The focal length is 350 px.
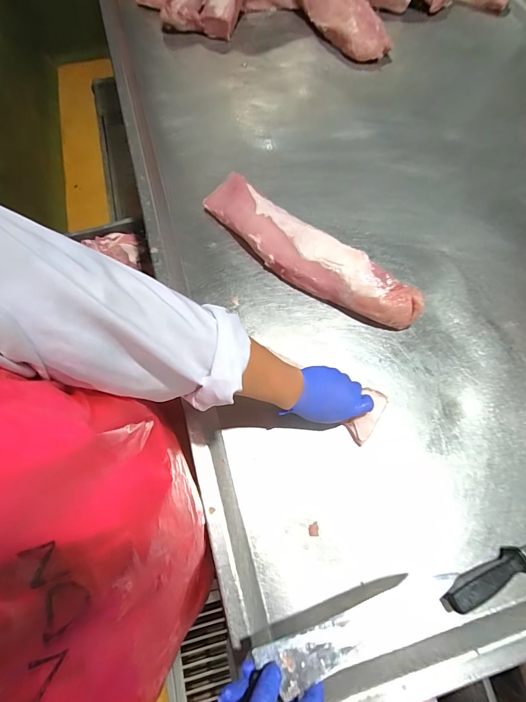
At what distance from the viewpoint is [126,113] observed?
785 mm

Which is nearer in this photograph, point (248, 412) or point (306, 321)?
point (248, 412)

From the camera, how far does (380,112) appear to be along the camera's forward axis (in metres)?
0.841

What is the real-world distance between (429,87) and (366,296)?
71.3 centimetres

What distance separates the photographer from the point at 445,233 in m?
0.707

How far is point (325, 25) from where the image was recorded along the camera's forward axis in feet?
3.048

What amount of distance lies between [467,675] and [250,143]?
999 millimetres

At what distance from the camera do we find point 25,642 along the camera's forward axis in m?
0.187

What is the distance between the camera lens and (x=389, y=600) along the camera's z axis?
48.8 cm

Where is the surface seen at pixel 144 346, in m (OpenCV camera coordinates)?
(-0.098, -0.003, 0.289)

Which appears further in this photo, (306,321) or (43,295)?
(306,321)

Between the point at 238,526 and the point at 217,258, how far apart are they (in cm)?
46.9

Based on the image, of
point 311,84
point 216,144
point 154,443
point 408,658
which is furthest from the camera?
point 311,84

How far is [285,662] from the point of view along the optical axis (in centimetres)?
36.5

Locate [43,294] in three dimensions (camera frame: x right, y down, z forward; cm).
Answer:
(-13.9, -3.6, 22.0)

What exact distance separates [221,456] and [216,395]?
21.6 cm

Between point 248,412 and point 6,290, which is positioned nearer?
point 6,290

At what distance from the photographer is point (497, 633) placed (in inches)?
17.69

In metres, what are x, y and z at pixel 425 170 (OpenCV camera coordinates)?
(0.363, -0.405, 0.781)

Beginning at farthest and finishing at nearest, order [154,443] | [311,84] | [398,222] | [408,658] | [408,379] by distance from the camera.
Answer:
1. [311,84]
2. [398,222]
3. [408,379]
4. [408,658]
5. [154,443]

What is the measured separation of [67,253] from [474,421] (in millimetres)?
612

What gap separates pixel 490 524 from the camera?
0.512m

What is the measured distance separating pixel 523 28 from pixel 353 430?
1.262 meters
